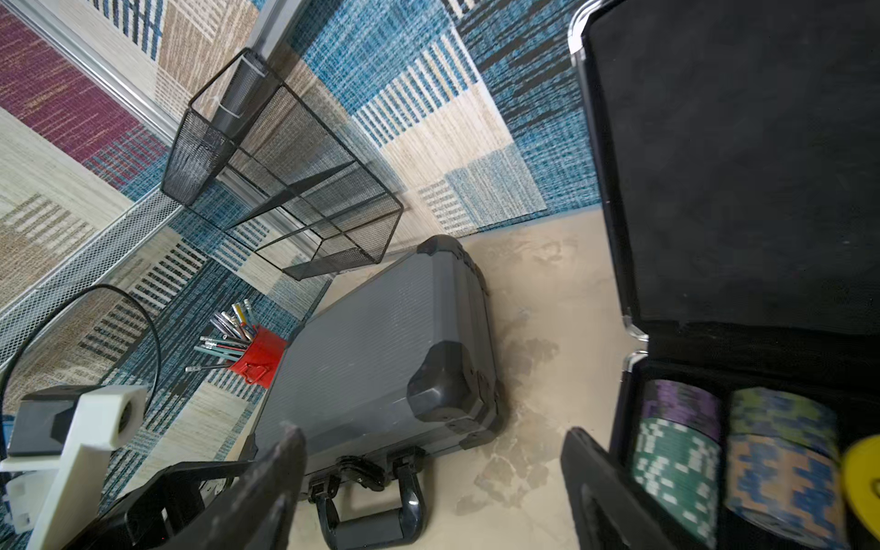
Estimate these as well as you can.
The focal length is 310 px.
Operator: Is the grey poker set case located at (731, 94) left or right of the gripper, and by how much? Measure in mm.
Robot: 151 to the right
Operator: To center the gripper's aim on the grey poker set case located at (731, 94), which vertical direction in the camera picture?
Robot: up
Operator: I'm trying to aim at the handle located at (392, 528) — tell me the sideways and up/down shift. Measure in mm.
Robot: 42 to the left and 245 down
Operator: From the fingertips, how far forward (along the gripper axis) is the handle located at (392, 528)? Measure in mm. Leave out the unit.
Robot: 98
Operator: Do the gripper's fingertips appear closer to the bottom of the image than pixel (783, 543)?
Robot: no
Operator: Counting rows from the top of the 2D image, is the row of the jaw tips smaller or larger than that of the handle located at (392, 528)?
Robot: smaller
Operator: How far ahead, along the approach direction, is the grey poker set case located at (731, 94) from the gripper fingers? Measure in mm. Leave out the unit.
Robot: 119
